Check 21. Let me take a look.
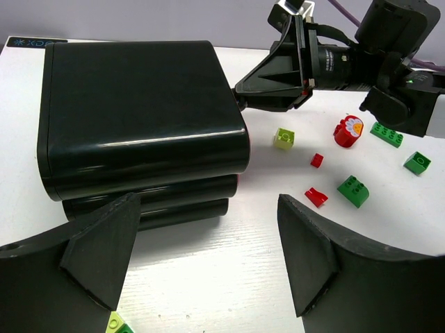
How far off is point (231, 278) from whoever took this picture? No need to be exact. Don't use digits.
Thirty-seven centimetres

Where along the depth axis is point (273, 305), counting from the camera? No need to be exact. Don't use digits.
Thirty-six centimetres

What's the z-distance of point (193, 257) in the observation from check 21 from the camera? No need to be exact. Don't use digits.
Thirty-eight centimetres

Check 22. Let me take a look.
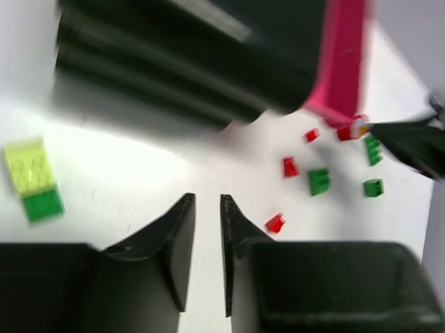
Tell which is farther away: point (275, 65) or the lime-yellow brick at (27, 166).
The lime-yellow brick at (27, 166)

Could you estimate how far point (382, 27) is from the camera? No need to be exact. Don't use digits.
Sixty-two centimetres

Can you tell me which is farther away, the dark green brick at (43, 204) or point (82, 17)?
The dark green brick at (43, 204)

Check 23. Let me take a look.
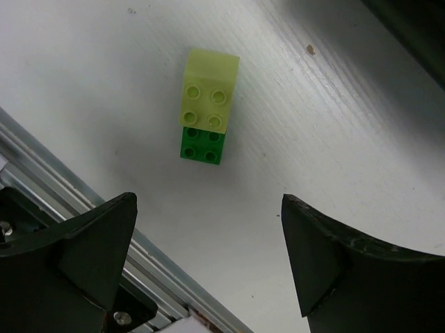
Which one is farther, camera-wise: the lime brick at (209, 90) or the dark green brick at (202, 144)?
The dark green brick

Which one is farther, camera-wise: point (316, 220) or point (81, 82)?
Point (81, 82)

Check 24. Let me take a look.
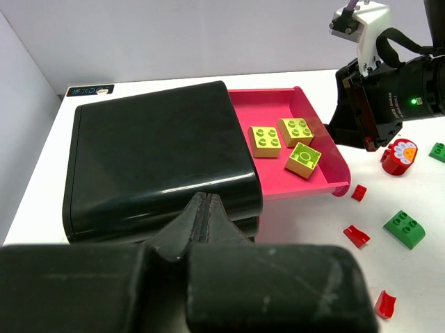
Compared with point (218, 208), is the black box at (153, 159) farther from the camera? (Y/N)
Y

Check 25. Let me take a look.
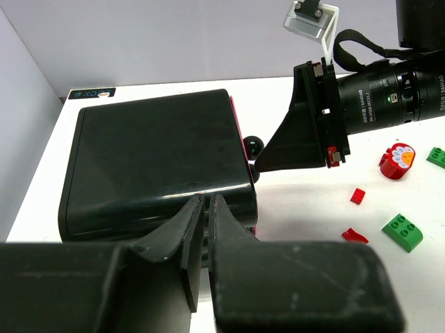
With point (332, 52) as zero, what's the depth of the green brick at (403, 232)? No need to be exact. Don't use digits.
Fifteen centimetres

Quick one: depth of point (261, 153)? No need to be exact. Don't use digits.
Thirty-one centimetres

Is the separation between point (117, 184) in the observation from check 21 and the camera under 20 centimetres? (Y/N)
N

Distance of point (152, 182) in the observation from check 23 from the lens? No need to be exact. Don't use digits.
Twenty-three centimetres

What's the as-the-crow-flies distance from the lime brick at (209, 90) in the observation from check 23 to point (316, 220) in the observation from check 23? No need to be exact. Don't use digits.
Ten centimetres

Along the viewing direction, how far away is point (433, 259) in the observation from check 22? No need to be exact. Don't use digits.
Seventy-three centimetres

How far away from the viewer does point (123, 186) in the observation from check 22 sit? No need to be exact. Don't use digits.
Thirty-two centimetres

